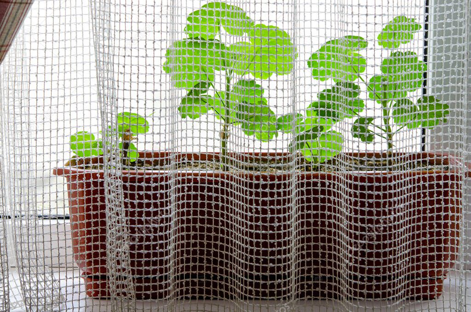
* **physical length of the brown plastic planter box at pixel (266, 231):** 37 centimeters.
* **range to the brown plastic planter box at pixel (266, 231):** 66 centimeters.
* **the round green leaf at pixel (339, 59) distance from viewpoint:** 66 centimeters.
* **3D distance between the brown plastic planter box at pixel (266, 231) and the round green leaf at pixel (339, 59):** 18 centimeters.
